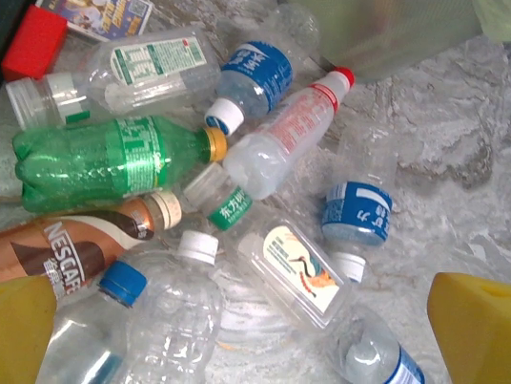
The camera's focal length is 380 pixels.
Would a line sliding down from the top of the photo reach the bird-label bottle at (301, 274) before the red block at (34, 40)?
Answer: no
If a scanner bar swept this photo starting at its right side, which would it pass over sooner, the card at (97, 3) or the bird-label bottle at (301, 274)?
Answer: the bird-label bottle
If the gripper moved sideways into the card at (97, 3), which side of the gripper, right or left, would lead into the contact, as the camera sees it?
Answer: left
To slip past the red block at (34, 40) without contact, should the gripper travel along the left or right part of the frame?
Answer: right
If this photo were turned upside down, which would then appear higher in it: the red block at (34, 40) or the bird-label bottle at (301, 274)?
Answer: the bird-label bottle
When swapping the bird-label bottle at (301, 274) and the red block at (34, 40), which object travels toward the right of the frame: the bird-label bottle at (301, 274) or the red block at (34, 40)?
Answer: the red block
